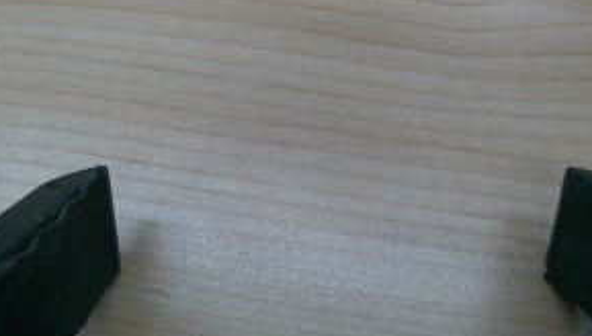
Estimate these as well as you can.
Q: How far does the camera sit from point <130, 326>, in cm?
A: The camera is 9.8 cm from point <130, 326>.
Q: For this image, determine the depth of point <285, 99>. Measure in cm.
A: 12.0 cm.
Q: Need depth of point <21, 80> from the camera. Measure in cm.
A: The camera is 12.0 cm from point <21, 80>.
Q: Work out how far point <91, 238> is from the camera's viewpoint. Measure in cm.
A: Roughly 7.6 cm from the viewpoint.
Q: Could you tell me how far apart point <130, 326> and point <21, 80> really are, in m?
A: Looks like 0.074 m.
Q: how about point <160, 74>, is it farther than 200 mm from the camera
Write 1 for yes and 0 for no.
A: 0
